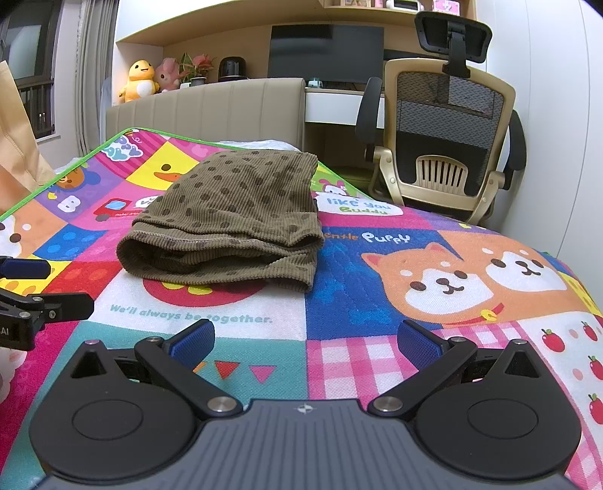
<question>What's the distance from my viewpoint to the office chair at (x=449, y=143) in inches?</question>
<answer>33.2</answer>
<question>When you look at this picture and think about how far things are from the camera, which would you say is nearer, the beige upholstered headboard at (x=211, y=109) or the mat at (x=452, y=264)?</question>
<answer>mat</answer>
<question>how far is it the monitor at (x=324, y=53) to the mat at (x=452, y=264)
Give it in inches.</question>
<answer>63.1</answer>
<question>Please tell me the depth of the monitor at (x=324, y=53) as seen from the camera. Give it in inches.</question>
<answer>53.1</answer>
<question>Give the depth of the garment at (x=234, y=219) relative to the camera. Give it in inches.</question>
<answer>10.5</answer>
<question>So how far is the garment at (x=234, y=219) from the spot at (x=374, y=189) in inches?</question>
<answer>34.1</answer>
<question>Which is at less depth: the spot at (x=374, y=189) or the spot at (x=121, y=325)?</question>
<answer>spot at (x=121, y=325)</answer>
